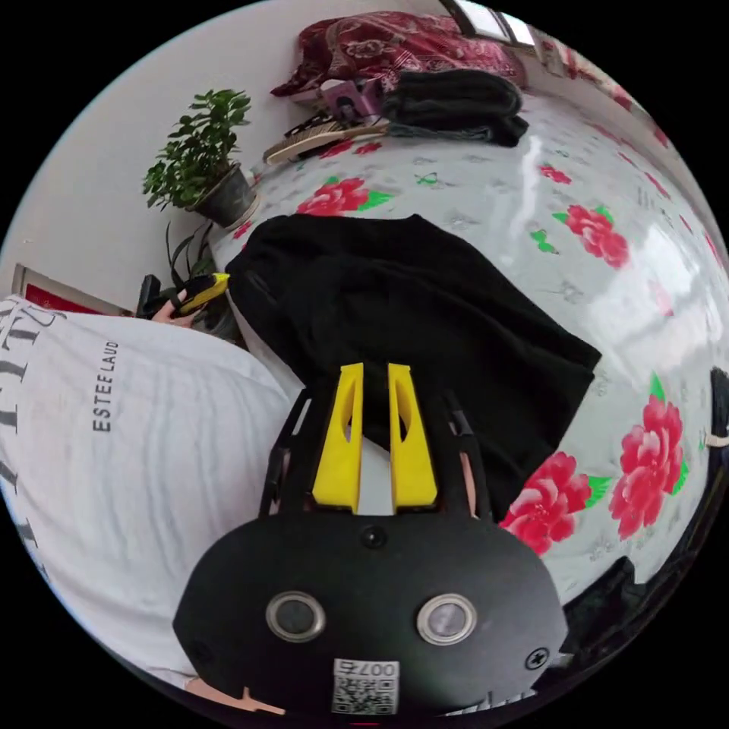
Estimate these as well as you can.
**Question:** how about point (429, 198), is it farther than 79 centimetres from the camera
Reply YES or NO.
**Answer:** NO

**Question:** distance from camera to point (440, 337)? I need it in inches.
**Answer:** 9.8 inches from the camera.

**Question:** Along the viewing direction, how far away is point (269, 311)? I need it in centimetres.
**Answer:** Around 34.1 centimetres.

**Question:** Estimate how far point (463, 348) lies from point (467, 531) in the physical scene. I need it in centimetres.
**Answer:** Close to 22.4 centimetres.

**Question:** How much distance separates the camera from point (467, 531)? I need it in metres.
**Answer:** 0.043 metres from the camera.

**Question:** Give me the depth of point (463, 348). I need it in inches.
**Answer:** Roughly 9.3 inches.

